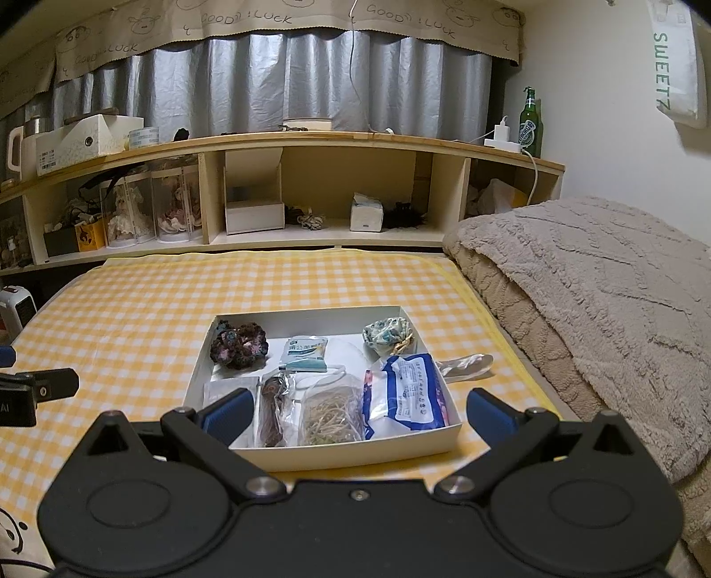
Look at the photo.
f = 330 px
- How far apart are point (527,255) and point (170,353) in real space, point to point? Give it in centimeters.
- It comes to 66.5cm.
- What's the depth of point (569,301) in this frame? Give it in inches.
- Approximately 18.6in.
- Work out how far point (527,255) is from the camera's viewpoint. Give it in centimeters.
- Maybe 56.7cm.
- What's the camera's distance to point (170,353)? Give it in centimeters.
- About 48.7cm.
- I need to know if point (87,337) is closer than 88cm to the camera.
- yes
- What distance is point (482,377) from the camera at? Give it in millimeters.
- Depth: 488mm.
